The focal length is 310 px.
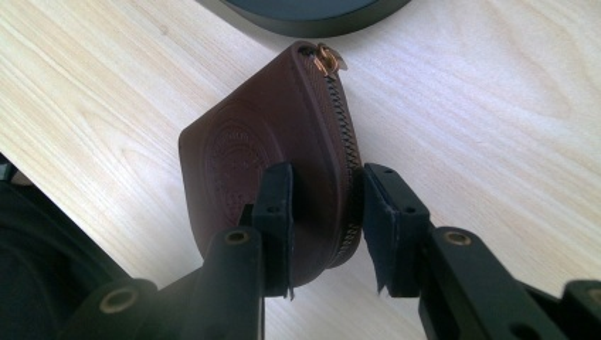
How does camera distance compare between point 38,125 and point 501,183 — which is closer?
point 501,183

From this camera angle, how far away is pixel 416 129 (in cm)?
16.1

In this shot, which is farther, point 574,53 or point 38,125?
point 38,125

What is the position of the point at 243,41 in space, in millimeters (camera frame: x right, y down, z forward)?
(-33, -73, 176)

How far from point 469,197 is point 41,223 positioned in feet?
1.109

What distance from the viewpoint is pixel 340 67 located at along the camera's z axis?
0.113 metres

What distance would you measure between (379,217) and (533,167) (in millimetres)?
114

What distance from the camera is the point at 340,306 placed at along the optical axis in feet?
0.596

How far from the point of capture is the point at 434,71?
0.155 metres

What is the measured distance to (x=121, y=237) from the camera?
8.38 inches

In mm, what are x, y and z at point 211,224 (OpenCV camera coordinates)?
(-42, 26, 147)

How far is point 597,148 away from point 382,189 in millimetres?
129

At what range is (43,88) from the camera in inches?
8.45

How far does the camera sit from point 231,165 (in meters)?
0.130

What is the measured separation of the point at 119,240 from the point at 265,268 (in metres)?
0.183

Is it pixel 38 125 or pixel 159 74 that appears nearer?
pixel 159 74

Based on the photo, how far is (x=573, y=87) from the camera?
0.142 meters

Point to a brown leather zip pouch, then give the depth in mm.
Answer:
[277,155], 116 mm
